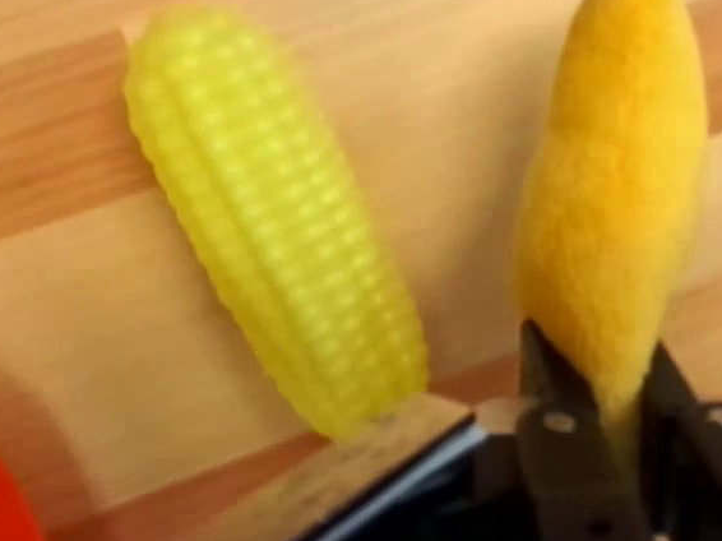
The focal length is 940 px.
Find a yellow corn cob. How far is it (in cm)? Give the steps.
Location: (228, 124)
Edges: (198, 255), (352, 175)
Apparent span = √((352 - 198)² + (255 - 175)²) = 174 px
Real span ≈ 3.2 cm
Distance = focal length · real span / apparent span = 940 · 3.2 / 174 = 17.3 cm
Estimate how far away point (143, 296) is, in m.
0.19
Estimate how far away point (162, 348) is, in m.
0.20
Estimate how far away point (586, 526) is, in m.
0.10
